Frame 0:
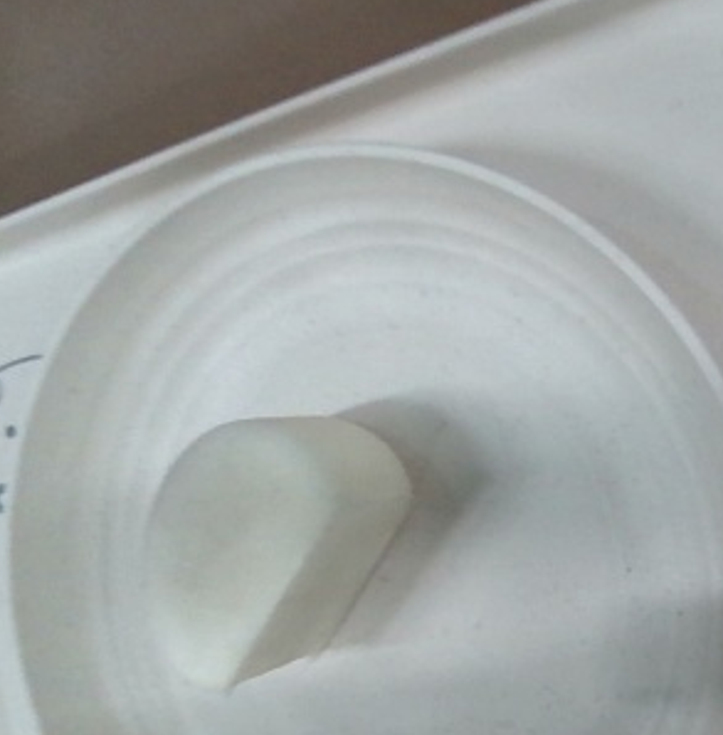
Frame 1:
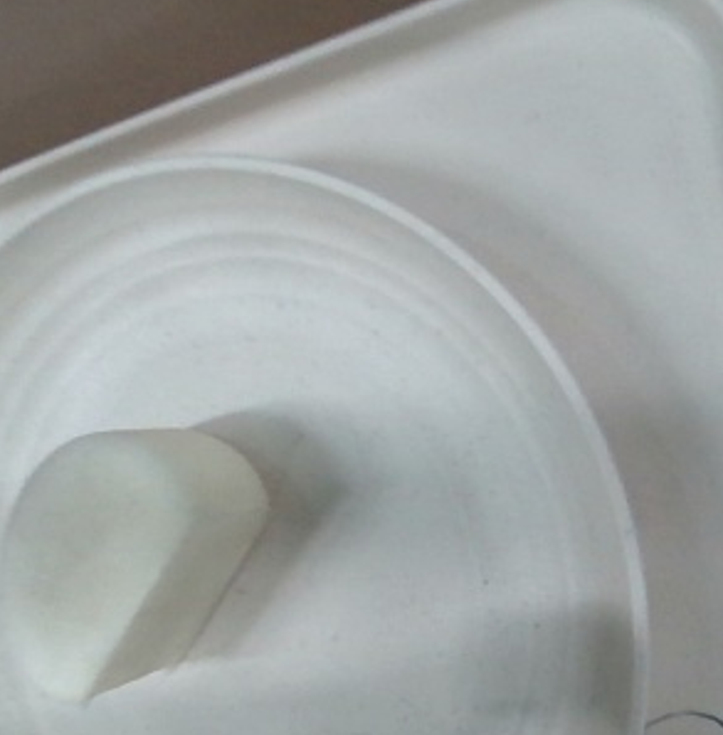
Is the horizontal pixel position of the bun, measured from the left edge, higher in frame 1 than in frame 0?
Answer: No
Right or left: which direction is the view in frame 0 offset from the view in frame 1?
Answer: Left
